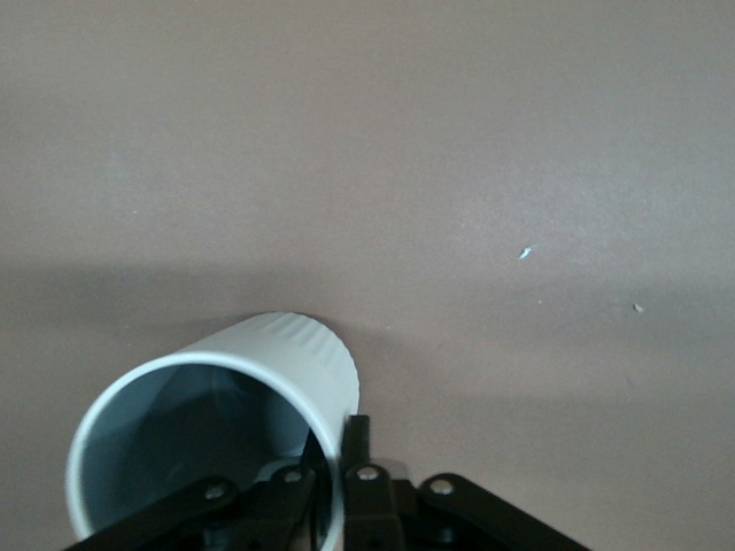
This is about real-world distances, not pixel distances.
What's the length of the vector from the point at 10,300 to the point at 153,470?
About 0.127m, straight-line.

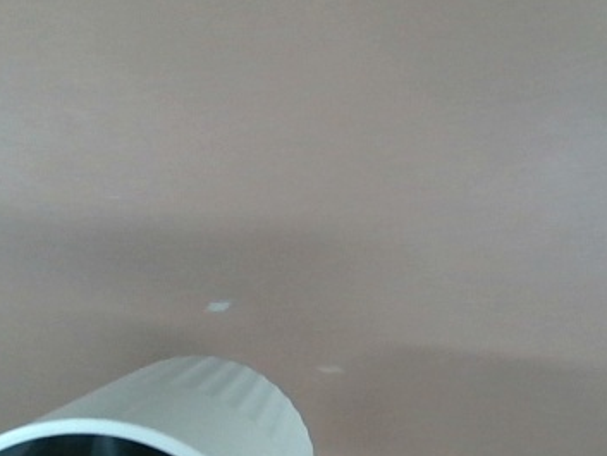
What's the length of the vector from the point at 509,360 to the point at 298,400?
About 0.106m, straight-line.

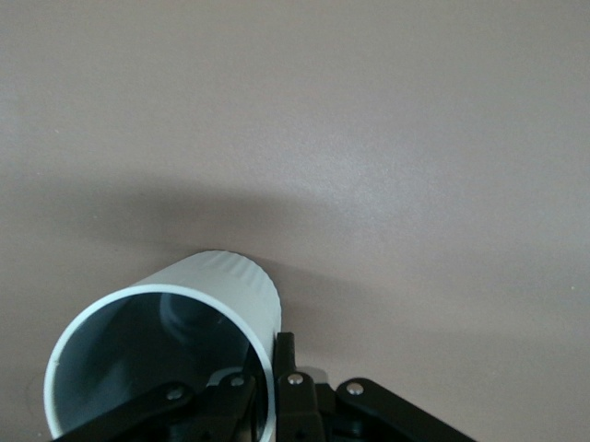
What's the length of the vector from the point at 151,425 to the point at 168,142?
About 0.146m, straight-line.

